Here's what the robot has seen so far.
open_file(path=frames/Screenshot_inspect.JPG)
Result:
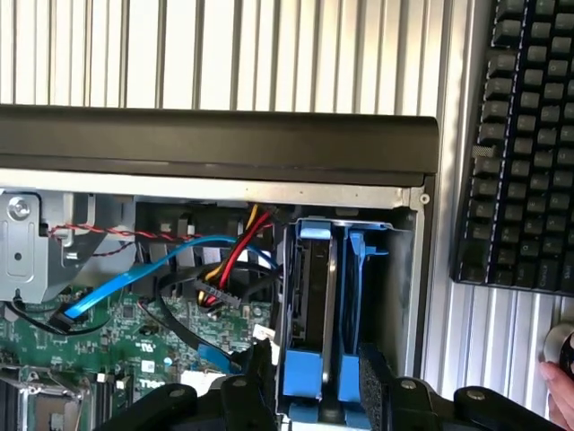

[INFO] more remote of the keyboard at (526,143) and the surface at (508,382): the surface at (508,382)
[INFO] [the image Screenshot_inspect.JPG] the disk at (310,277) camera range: 20.2 centimetres
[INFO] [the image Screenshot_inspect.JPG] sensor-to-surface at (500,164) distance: 30.3 centimetres
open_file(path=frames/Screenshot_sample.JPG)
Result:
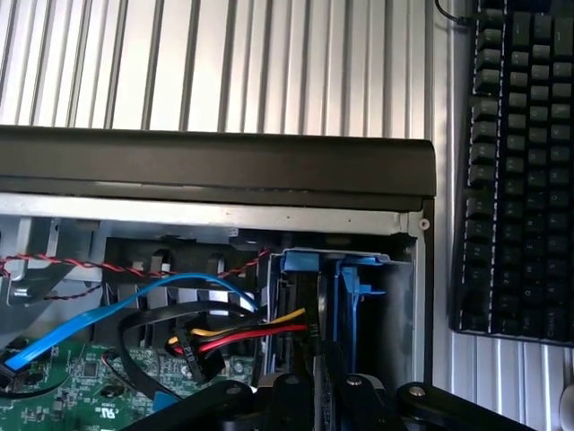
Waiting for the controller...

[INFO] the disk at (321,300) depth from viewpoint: 18.1 centimetres
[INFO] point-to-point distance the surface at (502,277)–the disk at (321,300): 18.7 centimetres
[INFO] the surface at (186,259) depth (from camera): 22.9 centimetres
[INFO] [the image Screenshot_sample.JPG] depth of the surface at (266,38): 36.0 centimetres
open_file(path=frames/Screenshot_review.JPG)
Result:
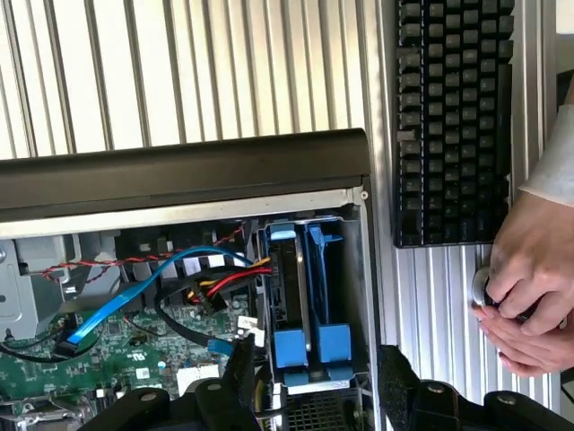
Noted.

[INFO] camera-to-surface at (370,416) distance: 25.7 centimetres
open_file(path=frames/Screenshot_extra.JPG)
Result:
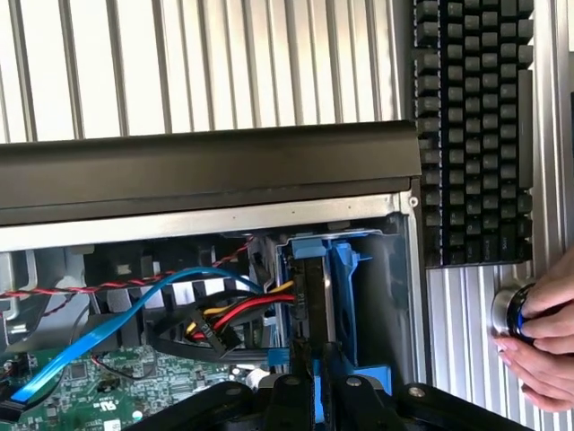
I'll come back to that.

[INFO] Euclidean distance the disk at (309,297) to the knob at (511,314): 27.5 centimetres
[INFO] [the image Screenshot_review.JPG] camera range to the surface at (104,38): 36.4 centimetres
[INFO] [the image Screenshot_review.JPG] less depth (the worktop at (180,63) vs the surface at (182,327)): the surface at (182,327)
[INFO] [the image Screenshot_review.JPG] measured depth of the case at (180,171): 21.5 centimetres
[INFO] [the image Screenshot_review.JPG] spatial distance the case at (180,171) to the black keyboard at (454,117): 28.7 centimetres
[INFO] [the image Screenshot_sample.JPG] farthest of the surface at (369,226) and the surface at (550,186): the surface at (550,186)
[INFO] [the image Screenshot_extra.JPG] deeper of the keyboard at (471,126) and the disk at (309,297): the keyboard
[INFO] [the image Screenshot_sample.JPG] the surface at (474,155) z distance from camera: 30.1 centimetres
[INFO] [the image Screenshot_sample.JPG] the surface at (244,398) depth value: 9.9 centimetres
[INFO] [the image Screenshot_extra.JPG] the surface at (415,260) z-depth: 17.9 centimetres
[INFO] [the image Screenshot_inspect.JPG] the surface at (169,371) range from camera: 35.2 centimetres
